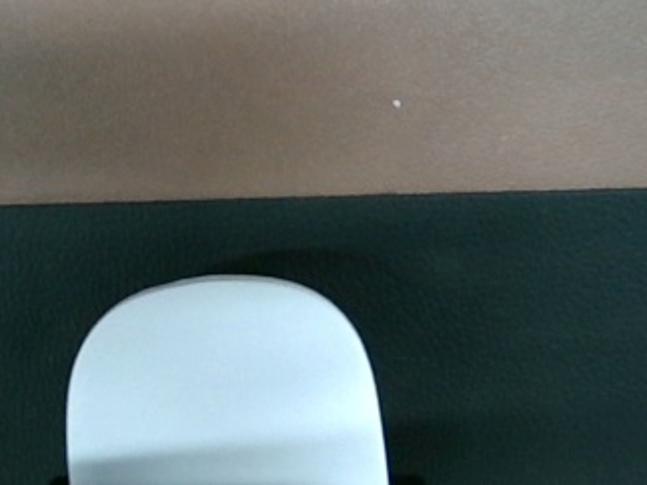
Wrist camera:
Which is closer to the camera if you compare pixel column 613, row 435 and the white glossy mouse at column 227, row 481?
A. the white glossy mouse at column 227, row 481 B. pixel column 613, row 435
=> A
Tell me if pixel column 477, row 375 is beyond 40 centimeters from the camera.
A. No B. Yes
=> A
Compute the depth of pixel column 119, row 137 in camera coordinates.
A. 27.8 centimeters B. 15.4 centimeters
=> B
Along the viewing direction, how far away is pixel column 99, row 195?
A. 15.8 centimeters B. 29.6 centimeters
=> A
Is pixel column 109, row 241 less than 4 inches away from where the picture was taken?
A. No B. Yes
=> A
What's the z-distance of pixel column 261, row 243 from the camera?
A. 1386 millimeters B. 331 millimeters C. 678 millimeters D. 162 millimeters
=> D
